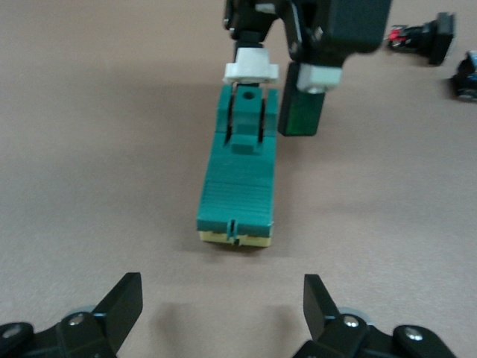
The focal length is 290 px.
<question>How big is the sideways gap from the hand to the switch at (239, 190), and which way in cm?</question>
<answer>1.0 cm right</answer>
<question>distance camera the switch at (239, 190)
(A) 8.1 cm (B) 35.5 cm (C) 16.9 cm (D) 74.4 cm</question>
<answer>C</answer>
